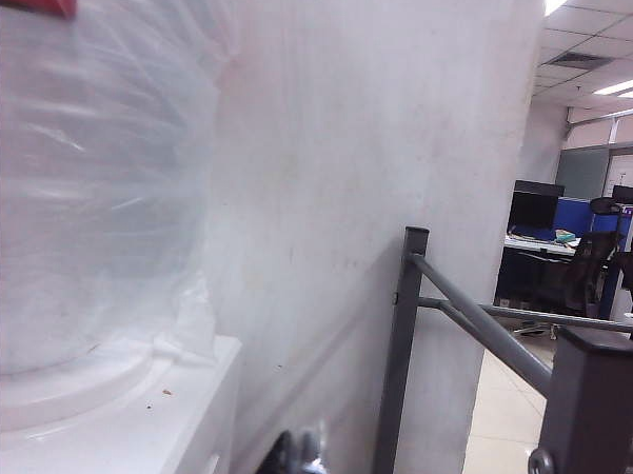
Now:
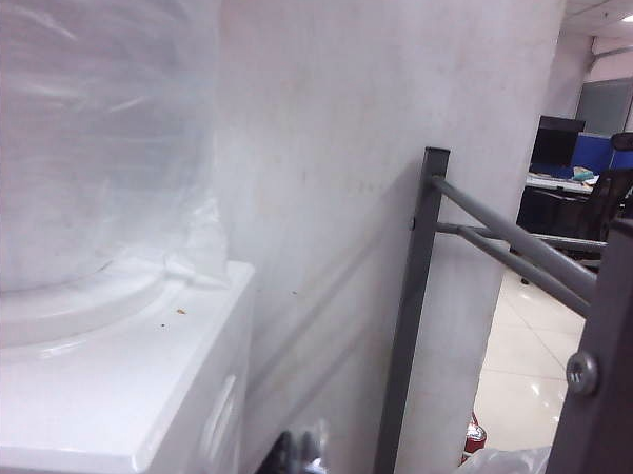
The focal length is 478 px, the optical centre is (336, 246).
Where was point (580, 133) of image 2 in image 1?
[560, 197]
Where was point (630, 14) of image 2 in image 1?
[601, 87]
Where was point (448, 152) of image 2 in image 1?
[427, 231]
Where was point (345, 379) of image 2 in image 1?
[331, 456]
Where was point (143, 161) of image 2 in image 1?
[139, 252]
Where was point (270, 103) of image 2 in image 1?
[260, 186]
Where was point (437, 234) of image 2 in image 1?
[419, 308]
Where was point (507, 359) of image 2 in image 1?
[499, 425]
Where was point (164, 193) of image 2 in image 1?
[157, 279]
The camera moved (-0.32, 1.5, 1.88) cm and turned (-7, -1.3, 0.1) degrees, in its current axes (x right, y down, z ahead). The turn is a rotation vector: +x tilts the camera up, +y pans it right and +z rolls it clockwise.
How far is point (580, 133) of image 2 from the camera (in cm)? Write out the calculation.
Same point in image 1: (560, 197)
Lens distortion: small
With the camera's turn undone = (560, 197) rotated by (7, 1.3, -0.1) degrees = (578, 136)
Shift in y = 136 − 133 = 3 px, too small to triangulate
Depth ≈ 491.2 cm
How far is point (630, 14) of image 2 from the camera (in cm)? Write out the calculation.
Same point in image 1: (601, 87)
Lens distortion: small
With the camera's turn undone = (601, 87) rotated by (7, 1.3, -0.1) degrees = (629, 16)
Shift in y = 16 − 14 = 2 px, too small to triangulate
Depth ≈ 447.2 cm
